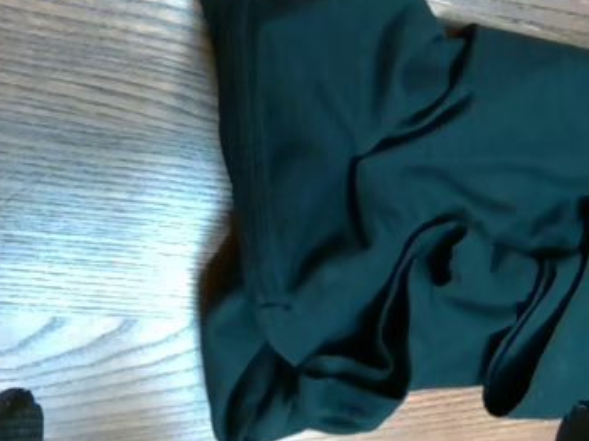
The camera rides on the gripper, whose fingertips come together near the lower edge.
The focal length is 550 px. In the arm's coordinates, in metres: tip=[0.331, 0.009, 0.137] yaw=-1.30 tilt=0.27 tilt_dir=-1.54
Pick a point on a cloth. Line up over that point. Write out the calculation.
Cloth: at (539, 214)
Spot straight below the gripper: (205, 133)
Error right in the picture: about 0.167 m
Error up in the picture: about -0.057 m
Picture right, in the arm's axes = (cos(yaw), sin(yaw)) = (cos(-1.30), sin(-1.30)) = (0.267, -0.964)
Picture up, in the arm's axes = (-sin(yaw), cos(yaw)) = (0.964, 0.267)
Move = error right * picture right + error up * picture up = 0.167 * (0.267, -0.964) + (-0.057) * (0.964, 0.267) = (-0.010, -0.176) m
Target = tip + move = (0.331, 0.009) + (-0.010, -0.176) = (0.321, -0.167) m
Distance to move = sqrt((-0.010)^2 + (-0.176)^2) = 0.176 m
Lined up before the move (within 0.02 m)? 0.176 >= 0.02, so no
